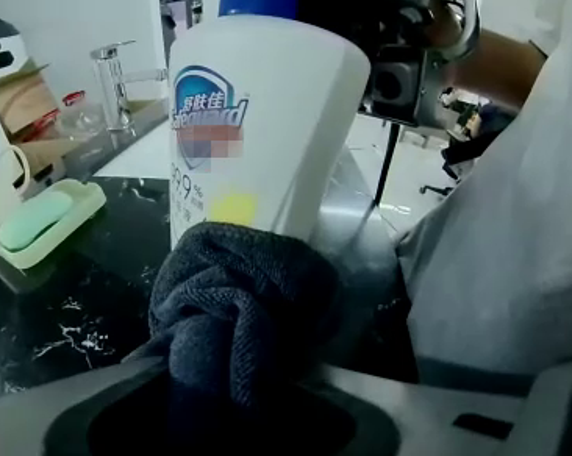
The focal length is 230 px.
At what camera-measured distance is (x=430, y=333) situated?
139 millimetres

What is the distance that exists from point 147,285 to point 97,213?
0.414 ft

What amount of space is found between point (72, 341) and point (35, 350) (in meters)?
0.031

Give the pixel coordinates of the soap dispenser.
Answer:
(257, 111)

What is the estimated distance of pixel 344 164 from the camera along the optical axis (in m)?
0.354

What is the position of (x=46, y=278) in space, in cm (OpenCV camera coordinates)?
(-19.3, 4.1, 12.6)

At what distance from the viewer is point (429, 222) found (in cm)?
18.4

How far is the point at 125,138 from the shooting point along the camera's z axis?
378 mm

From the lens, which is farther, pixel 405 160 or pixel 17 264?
pixel 405 160

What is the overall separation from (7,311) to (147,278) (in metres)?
0.127

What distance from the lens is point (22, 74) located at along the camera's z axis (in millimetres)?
487

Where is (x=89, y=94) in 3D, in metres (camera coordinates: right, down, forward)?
(-0.976, -0.748, 0.874)

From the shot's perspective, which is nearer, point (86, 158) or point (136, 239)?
point (136, 239)

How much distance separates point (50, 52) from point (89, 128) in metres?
0.544

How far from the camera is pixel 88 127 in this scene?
2.729 ft

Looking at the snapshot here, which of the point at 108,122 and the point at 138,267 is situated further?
the point at 108,122

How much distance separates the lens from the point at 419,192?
2107 millimetres

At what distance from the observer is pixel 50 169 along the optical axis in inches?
10.06
